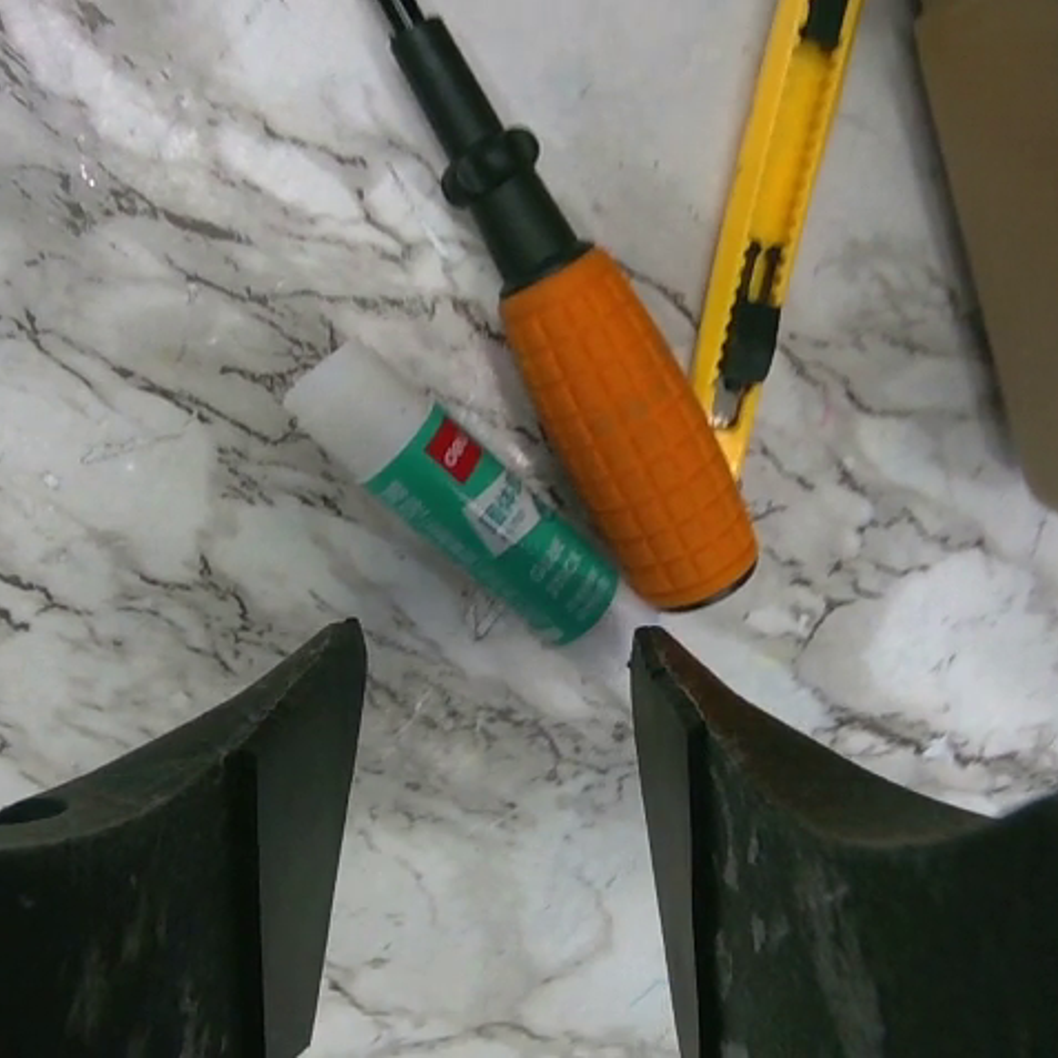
Across, is the screwdriver handle seen at (624,420) bigger than 1 cm? True or false? true
how long is the thing, the screwdriver handle seen at (624,420)
In cm, please. Roughly is fine. 6 cm
